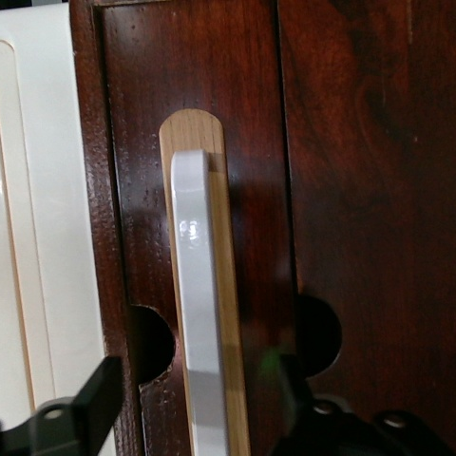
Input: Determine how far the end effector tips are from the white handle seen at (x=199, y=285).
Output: 38 millimetres
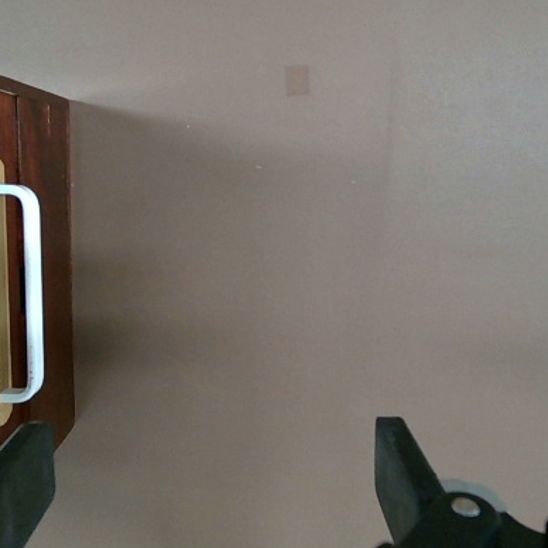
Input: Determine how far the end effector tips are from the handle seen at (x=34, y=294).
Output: 326 millimetres
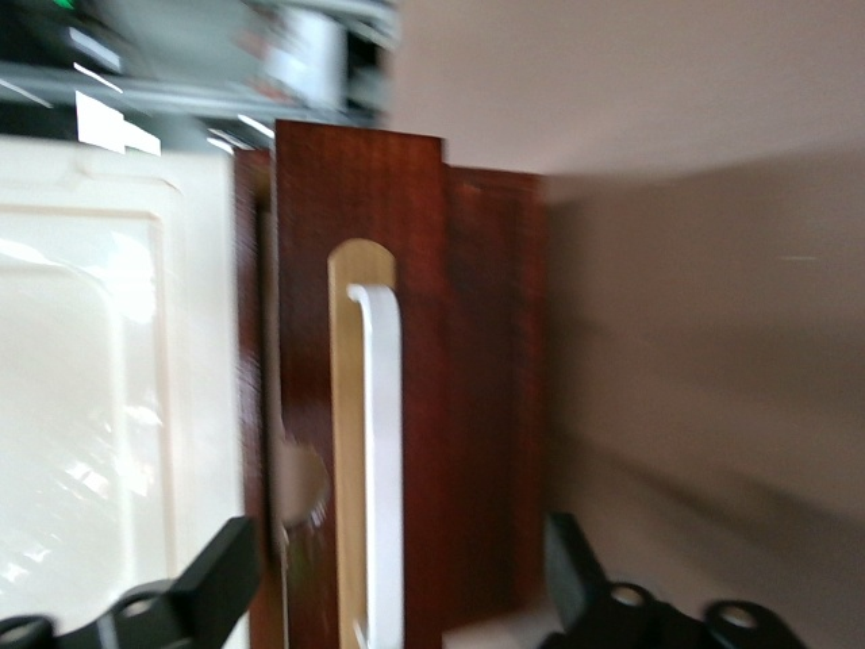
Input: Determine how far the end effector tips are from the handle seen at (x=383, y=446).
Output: 61 millimetres
